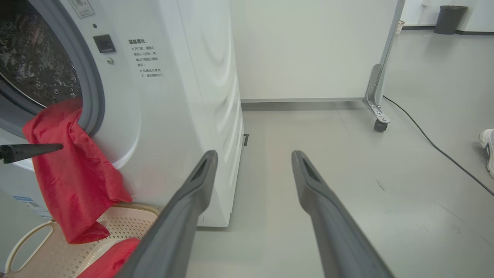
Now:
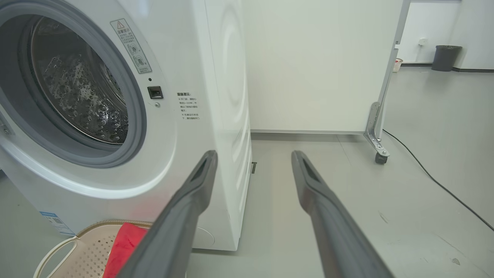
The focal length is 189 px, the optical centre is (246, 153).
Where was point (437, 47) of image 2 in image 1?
[442, 7]
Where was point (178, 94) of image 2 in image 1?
[130, 42]
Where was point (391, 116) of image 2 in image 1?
[392, 81]
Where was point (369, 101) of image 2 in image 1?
[371, 63]
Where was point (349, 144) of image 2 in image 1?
[347, 112]
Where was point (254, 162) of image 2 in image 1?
[246, 134]
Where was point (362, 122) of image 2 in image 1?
[361, 87]
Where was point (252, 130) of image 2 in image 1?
[243, 100]
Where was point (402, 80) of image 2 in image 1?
[403, 44]
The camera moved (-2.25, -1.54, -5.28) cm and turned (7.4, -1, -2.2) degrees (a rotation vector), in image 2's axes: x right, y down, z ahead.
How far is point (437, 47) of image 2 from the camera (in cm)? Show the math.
Match in image 1: (442, 7)
Lens distortion: too large to triangulate
Depth by eye ≈ 208.5 cm
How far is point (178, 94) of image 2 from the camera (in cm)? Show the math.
Match in image 1: (130, 42)
Lens distortion: small
Without the rotation = (130, 42) rotated by (-7.4, 1, 2.2) degrees = (145, 70)
Shift in x = 145 - 178 = -33 px
Pixels from centre = 145 - 246 = -101 px
Depth = (focal length × move right - pixels from centre × move ahead) / shift = (189 × (-2.25) - (-101) × (-5.28)) / (-33) = (-425.25 - 533.28) / (-33) = -958.53 / (-33) = 29.0 cm
